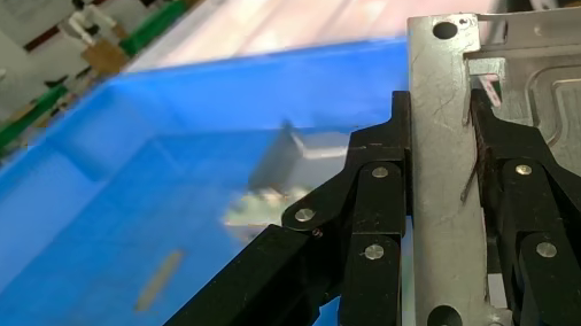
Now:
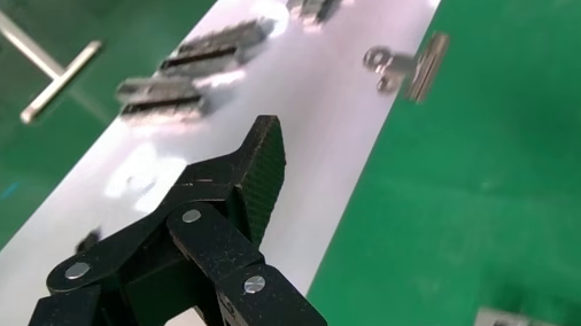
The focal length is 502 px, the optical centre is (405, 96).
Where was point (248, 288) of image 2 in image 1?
on the gripper
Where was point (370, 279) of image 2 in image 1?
out of view
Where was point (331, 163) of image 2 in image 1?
out of view
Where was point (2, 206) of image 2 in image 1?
out of view
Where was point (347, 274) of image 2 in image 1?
out of view
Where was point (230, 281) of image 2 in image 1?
on the gripper
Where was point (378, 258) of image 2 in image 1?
out of view
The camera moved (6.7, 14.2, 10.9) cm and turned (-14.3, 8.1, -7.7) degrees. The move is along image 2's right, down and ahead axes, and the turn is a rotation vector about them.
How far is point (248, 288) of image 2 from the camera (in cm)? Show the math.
Same point in image 1: it moves with the camera, so can't triangulate
Estimated depth ≈ 8.6 cm
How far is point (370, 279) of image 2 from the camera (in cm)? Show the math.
Same point in image 1: out of view, so can't triangulate
Estimated depth ≈ 29.8 cm
